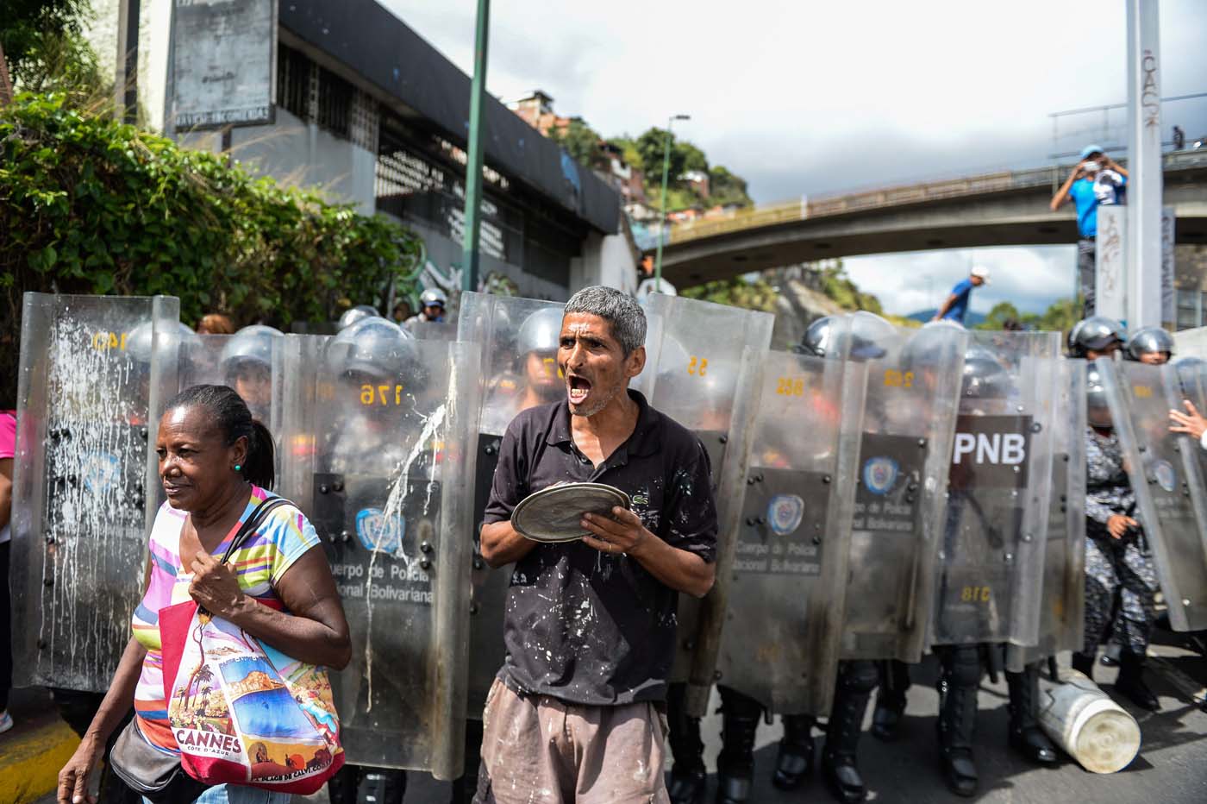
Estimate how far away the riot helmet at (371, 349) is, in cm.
294.3
